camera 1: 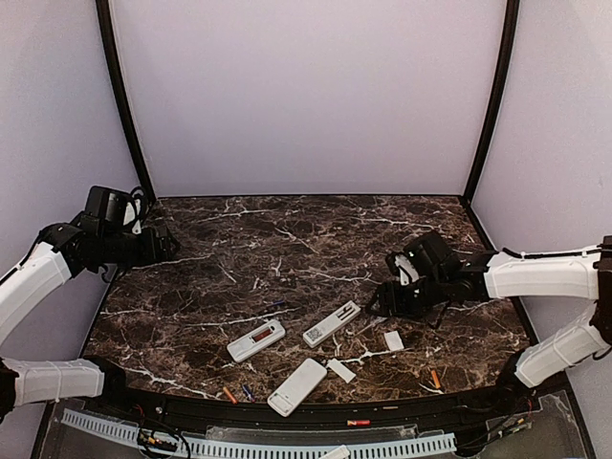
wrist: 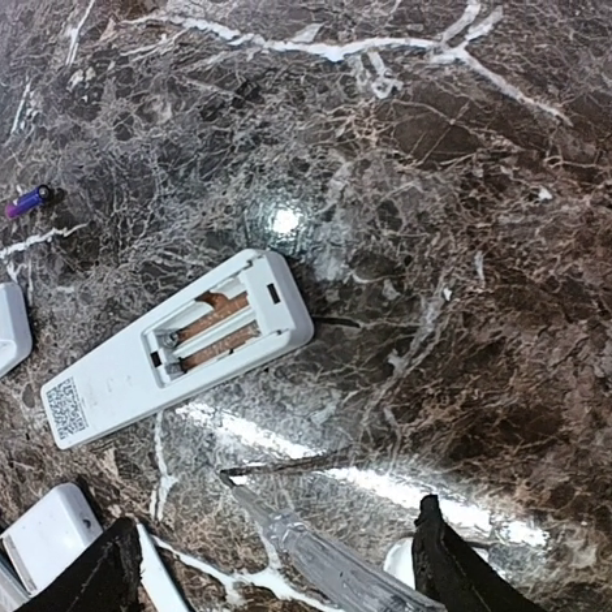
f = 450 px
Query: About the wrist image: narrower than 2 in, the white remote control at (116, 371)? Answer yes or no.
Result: yes
